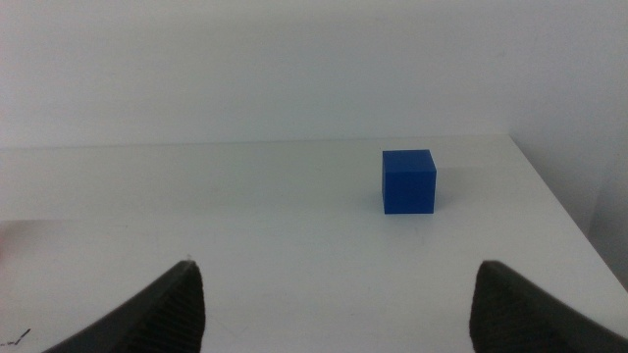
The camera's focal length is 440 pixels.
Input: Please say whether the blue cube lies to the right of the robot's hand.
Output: Yes
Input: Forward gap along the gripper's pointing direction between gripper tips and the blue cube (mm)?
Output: 313 millimeters
